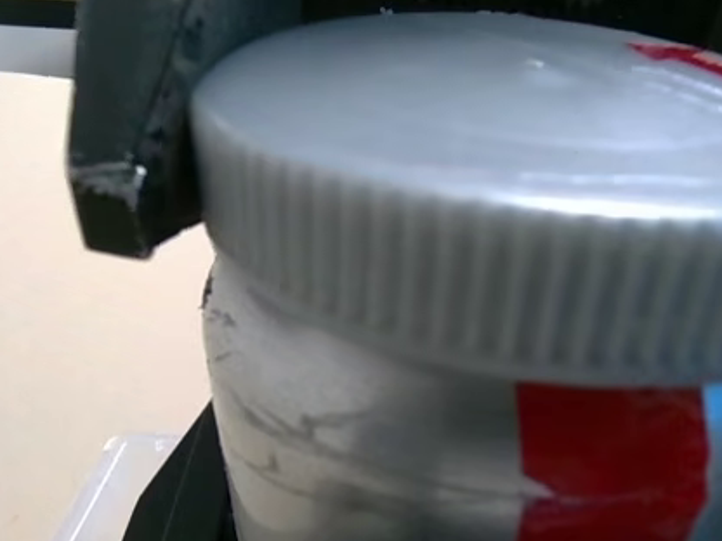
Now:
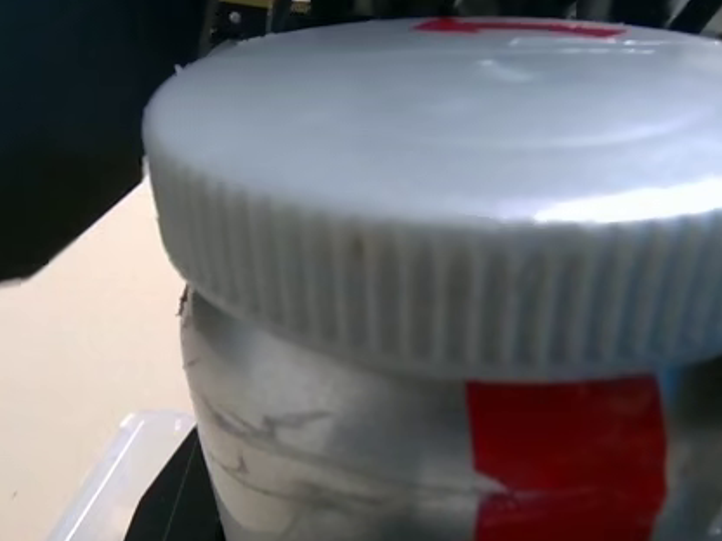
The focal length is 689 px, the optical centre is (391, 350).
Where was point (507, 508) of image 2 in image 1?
moved
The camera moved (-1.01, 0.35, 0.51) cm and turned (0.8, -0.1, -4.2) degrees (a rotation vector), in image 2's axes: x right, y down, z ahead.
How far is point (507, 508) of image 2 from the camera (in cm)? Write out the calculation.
Match in image 1: it moved, so can't triangulate
Depth by eye ≈ 5.9 cm
